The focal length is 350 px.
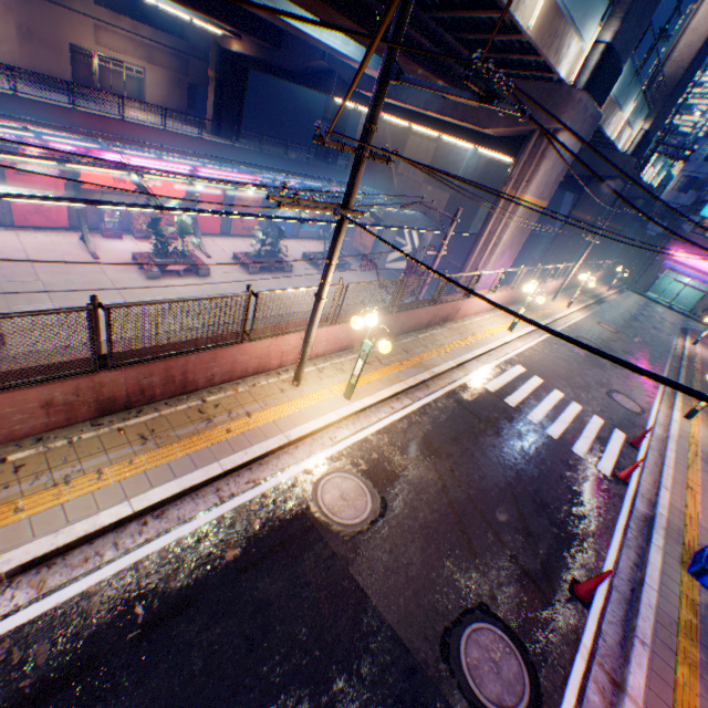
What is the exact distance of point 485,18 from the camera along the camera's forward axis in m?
11.8

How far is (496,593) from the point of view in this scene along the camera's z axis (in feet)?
19.7

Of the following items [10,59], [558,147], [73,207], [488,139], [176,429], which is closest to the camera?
[176,429]

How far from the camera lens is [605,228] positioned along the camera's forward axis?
37.0 meters

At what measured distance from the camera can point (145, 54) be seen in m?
36.4

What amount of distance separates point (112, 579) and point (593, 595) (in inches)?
314

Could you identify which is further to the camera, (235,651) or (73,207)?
(73,207)

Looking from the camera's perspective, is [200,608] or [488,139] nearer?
[200,608]

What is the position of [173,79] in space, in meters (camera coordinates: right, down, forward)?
(-19.81, -30.12, 38.78)

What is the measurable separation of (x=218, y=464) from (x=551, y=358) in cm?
1453

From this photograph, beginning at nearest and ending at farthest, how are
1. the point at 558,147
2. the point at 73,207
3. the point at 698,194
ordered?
the point at 558,147 < the point at 73,207 < the point at 698,194

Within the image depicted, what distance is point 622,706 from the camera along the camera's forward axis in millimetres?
5012

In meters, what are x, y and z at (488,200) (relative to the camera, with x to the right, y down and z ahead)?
(13.00, -14.82, 34.25)

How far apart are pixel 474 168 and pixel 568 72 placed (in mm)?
15898

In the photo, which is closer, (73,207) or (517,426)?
(517,426)

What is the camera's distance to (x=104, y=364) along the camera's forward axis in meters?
5.77

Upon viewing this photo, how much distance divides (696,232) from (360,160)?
4703 centimetres

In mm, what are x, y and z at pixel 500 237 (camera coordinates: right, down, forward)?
(7473, -5950, 18047)

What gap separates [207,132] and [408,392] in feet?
123

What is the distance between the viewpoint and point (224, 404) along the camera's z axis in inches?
287

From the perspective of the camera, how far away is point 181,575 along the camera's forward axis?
4836 millimetres

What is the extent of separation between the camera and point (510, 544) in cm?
691

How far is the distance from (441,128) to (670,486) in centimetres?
1945
